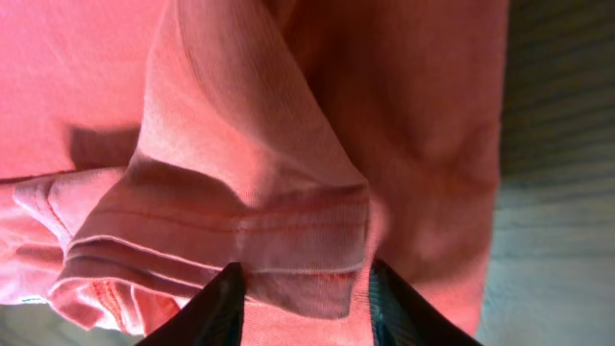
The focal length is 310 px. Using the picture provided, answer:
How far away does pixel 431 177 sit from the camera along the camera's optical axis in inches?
3.88

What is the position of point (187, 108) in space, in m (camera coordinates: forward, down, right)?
(0.093, -0.019, -0.035)

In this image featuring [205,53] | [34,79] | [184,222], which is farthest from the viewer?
[34,79]

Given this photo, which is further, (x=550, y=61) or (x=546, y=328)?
(x=546, y=328)

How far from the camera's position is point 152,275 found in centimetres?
10.4

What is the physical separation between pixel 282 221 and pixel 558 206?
0.087 m

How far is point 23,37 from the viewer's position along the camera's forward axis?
139 mm

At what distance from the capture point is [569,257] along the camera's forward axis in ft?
0.336

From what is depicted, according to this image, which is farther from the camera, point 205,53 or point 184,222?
point 184,222

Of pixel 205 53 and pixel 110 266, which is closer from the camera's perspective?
pixel 205 53

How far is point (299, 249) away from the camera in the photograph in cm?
8.8

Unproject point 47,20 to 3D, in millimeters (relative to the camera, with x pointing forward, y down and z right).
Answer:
(131, -64, -109)

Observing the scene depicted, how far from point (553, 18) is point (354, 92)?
0.177ft

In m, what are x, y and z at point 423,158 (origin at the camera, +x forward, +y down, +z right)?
(0.098, -0.004, 0.037)

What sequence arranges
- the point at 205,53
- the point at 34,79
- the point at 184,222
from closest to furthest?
the point at 205,53, the point at 184,222, the point at 34,79

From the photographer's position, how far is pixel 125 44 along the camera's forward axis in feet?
0.402

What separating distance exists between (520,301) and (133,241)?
140mm

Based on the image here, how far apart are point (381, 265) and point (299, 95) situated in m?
0.052

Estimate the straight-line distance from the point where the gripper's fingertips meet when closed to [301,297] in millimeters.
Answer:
6

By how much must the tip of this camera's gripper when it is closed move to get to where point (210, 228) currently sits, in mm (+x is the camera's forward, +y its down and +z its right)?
(6, -16, -30)

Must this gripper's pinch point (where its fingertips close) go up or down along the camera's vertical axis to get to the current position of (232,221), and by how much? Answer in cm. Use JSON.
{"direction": "up", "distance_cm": 1.9}

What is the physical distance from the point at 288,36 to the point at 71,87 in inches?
4.53

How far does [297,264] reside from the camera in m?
0.087

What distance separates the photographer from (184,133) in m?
0.098

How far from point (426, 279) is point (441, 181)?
0.110 feet

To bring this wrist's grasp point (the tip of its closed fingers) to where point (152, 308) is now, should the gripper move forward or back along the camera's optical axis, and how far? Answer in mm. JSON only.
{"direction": "forward", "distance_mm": 29}

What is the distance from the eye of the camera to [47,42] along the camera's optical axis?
13.6 centimetres
